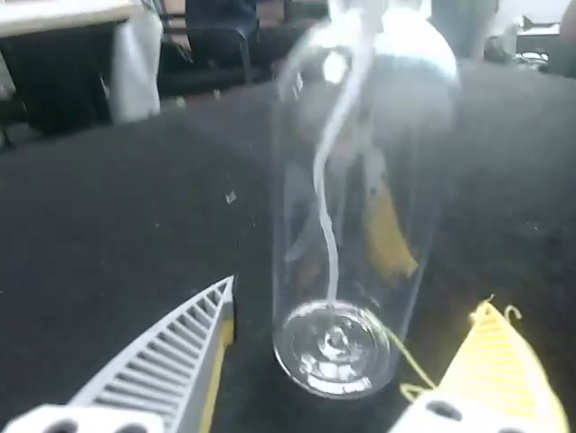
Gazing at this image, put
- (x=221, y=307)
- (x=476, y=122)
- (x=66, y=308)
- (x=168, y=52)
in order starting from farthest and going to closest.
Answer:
(x=168, y=52) → (x=476, y=122) → (x=66, y=308) → (x=221, y=307)

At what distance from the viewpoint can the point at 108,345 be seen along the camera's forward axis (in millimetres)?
143

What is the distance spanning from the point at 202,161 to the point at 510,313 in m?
0.186

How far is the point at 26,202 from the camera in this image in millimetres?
227

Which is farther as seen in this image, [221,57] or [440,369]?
[221,57]

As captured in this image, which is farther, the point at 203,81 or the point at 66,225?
the point at 203,81

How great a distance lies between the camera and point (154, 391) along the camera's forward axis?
0.083 meters

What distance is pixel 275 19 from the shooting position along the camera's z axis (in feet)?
5.919

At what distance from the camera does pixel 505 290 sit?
163 millimetres

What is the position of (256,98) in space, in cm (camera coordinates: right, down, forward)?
(-2.7, -10.1, 35.2)

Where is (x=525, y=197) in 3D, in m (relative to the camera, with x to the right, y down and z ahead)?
(0.123, -0.010, 0.216)

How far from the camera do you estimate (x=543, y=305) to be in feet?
0.514

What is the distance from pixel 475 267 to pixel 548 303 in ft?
0.092

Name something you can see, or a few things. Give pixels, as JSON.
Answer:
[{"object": "clear plastic bottle", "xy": [362, 179]}]

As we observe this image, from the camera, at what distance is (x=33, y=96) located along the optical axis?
115.7cm

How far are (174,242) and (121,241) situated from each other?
0.084ft

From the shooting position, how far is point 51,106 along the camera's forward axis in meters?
1.190

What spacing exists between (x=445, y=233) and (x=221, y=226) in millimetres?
106
